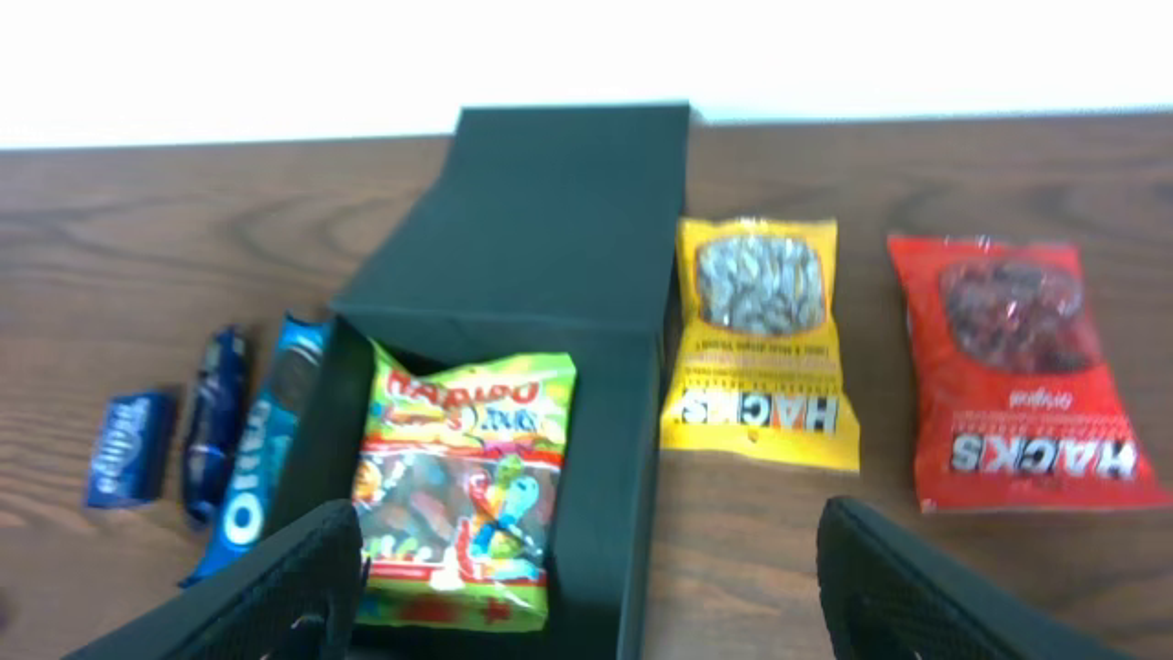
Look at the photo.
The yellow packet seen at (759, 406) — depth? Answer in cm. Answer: Approximately 35.0 cm
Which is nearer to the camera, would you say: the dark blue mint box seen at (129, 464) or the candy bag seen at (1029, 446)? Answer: The candy bag
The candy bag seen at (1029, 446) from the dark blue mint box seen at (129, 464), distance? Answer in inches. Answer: Approximately 21.9 in
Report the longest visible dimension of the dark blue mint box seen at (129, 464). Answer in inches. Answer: Approximately 3.1 in
